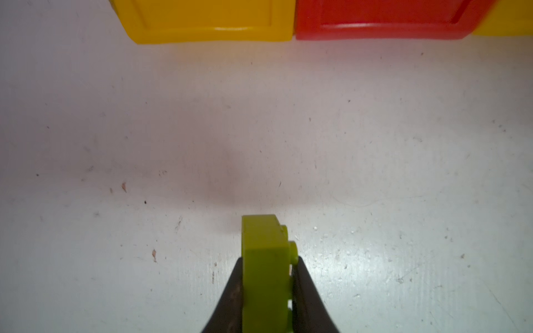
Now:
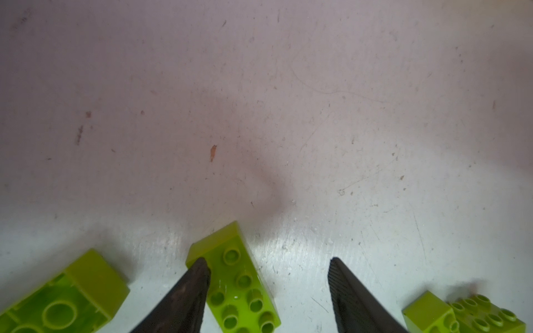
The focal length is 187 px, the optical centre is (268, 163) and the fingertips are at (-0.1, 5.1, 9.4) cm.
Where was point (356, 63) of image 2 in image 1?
[387, 174]
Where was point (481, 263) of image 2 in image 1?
out of view
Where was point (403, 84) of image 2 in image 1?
[439, 174]
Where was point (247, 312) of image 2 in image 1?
out of view
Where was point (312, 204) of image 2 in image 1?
[375, 295]
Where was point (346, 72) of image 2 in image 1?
[379, 184]
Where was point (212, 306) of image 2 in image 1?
out of view
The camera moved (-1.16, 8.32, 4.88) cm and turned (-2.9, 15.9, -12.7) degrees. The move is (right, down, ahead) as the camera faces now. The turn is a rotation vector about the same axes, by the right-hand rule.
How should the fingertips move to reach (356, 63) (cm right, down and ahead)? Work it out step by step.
In image 1: (387, 174)
Lens distortion: small
Corrected for the turn = (387, 174) rotated by (2.9, -15.9, 12.7) degrees = (320, 181)
Parallax in y = 181 - 63 = 118 px
Pixels from centre = 181 - 163 = 18 px
Depth = (focal length * move down - pixels from centre * move ahead) / parallax = (187 * 8.32 - 18 * 4.88) / 118 = (1555.84 - 87.84) / 118 = 1468 / 118 = 12.4 cm
Right of the camera: about 5.9 cm
Down from the camera: about -6.2 cm
From the fingertips = (right, down, depth) - fingertips = (5.9, -6.2, 12.4) - (-0.1, 5.1, 9.4) = (6.0, -11.3, 3.0) cm
Is that point where the fingertips would close? no
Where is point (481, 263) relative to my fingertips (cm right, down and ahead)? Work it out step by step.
In image 1: out of view, so can't triangulate
Depth by eye: about 18.1 cm
Right of the camera: about 20.7 cm
Down from the camera: about 9.1 cm
From the fingertips = (right, down, depth) - fingertips = (20.7, 9.1, 18.1) - (-0.1, 5.1, 9.4) = (20.8, 4.0, 8.7) cm
Is that point where the fingertips would close? no
